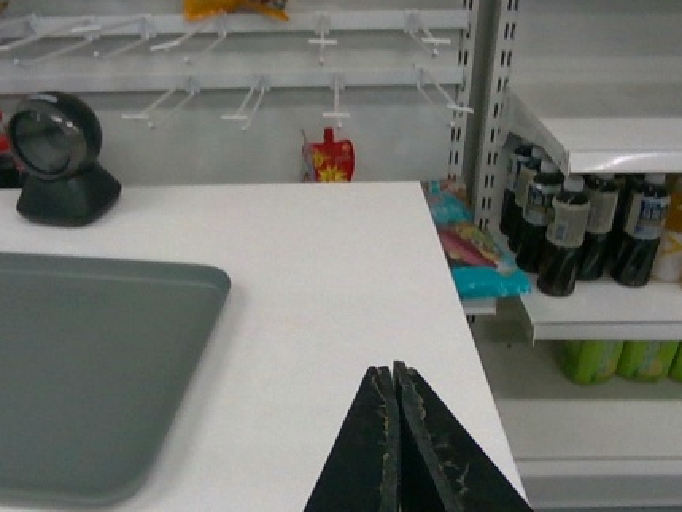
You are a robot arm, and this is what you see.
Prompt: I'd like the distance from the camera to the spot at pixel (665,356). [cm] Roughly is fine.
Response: 120 cm.

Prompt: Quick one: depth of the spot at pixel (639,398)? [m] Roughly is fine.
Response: 1.22 m.

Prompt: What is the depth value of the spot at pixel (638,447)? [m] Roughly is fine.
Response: 1.13 m.

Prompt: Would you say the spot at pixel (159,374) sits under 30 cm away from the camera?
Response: No.

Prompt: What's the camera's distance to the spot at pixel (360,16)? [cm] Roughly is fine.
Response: 106 cm.

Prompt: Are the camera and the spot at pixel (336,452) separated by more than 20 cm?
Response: No.

